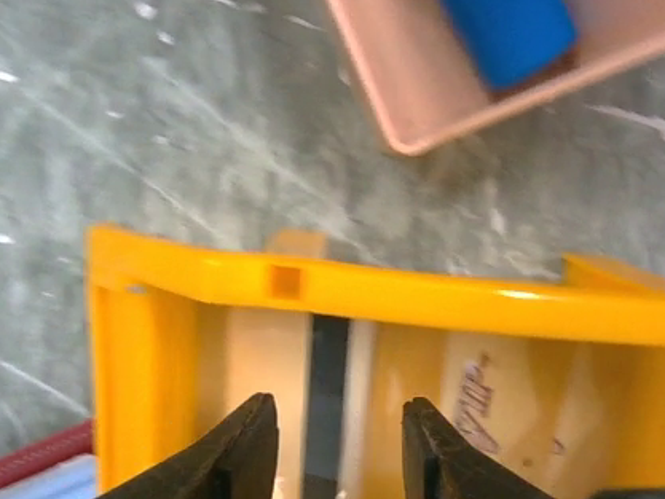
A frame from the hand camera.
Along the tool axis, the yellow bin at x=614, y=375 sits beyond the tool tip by 38 millimetres.
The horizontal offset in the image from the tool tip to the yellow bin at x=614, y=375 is 86 millimetres to the right.
